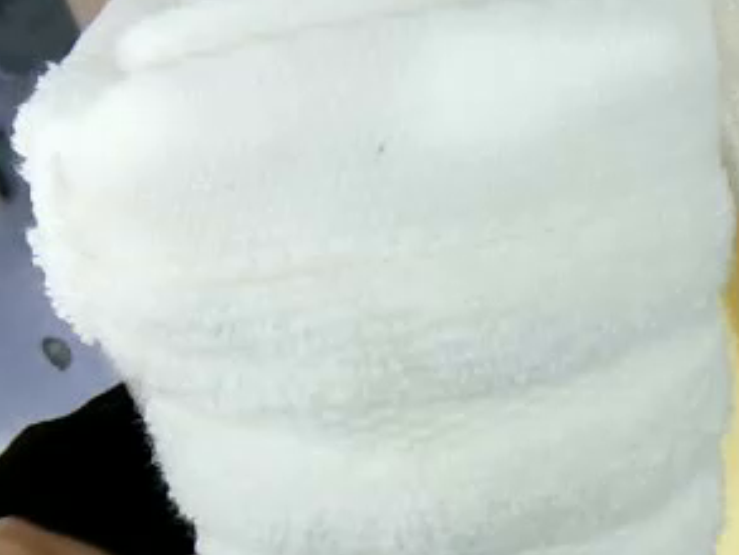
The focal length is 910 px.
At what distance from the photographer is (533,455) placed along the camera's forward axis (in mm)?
80

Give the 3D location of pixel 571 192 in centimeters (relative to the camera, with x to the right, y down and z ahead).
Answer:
(1.7, -0.7, 7.5)

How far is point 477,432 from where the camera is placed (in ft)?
0.257

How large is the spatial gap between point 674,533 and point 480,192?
4.5cm

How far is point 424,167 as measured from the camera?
72 millimetres

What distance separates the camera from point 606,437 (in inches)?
3.24

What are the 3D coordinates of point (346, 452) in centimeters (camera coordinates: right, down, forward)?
(-0.2, 1.5, 7.9)

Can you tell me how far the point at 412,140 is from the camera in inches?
2.80

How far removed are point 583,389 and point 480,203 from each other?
21mm

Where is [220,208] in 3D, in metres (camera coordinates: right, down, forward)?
(-0.012, -0.006, 0.073)

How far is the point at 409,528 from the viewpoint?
80 mm

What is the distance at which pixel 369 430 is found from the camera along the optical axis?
0.256 feet

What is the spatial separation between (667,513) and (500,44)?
0.051m

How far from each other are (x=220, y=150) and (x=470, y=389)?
29 mm

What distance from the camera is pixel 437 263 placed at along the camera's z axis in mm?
73

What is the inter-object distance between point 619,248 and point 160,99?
41mm

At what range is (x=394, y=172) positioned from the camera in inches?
2.81
